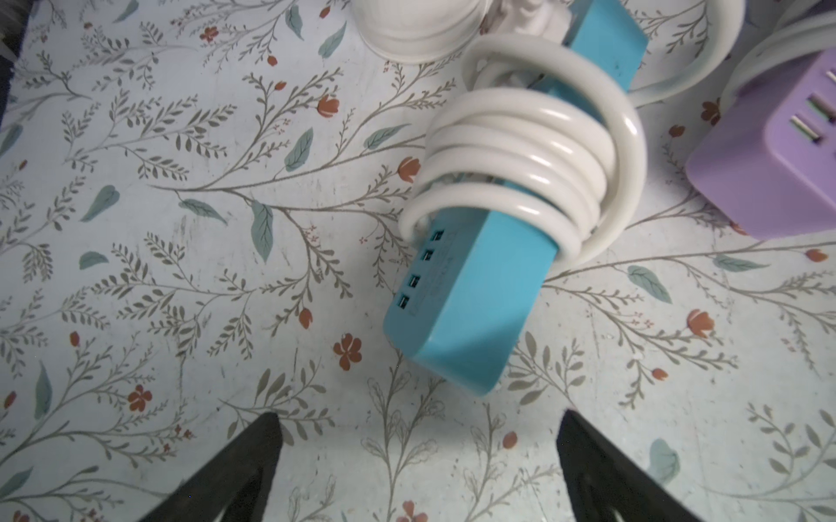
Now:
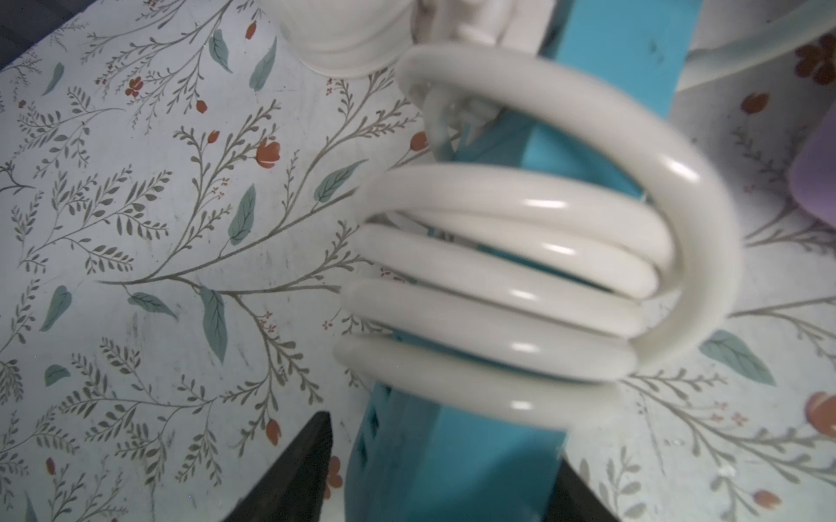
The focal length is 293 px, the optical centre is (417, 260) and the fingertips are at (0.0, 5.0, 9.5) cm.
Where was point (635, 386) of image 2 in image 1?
[586, 299]
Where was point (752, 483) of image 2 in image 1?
[652, 364]
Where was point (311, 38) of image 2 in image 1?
[384, 24]
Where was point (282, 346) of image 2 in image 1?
[322, 252]
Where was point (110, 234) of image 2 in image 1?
[168, 148]
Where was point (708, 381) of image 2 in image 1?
[632, 298]
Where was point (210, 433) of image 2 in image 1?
[246, 317]
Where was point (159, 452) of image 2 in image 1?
[193, 330]
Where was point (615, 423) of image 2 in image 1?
[570, 322]
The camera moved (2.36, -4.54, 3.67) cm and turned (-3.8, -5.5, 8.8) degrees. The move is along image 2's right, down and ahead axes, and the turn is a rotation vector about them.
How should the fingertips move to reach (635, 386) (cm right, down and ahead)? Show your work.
Same point in image 1: (586, 299)
Lens distortion: small
Without the rotation = (586, 299) rotated by (3.8, 5.5, -8.8) degrees = (628, 251)
Shift in y = 251 - 386 = -135 px
Pixels from centre = 251 - 260 = -9 px
Depth = (focal length * move down - pixels from centre * move ahead) / shift = (293 * (-4.54) - (-9) * 3.67) / (-135) = (-1330.22 - (-33.03)) / (-135) = -1297.19 / (-135) = 9.6 cm
Right of the camera ≈ 7.2 cm
Down from the camera ≈ 3.9 cm
Offset = (right, down, depth) - fingertips = (7.2, 3.9, 9.6) - (0.0, 5.0, 9.5) = (7.2, -1.1, 0.1) cm
If I closed now, would that point be between the fingertips? no
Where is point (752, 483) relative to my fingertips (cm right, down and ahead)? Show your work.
Same point in image 1: (652, 364)
Lens distortion: small
Without the rotation = (652, 364) rotated by (3.8, 5.5, -8.8) degrees = (710, 309)
Shift in y = 309 - 483 = -174 px
Pixels from centre = 309 - 260 = 49 px
Depth = (focal length * move down - pixels from centre * move ahead) / shift = (293 * (-4.54) - 49 * 3.67) / (-174) = (-1330.22 - 179.83) / (-174) = -1510.05 / (-174) = 8.7 cm
Right of the camera ≈ 10.0 cm
Down from the camera ≈ 6.2 cm
Offset = (right, down, depth) - fingertips = (10.0, 6.2, 8.7) - (0.0, 5.0, 9.5) = (10.0, 1.2, -0.8) cm
If I closed now, would that point be between the fingertips? no
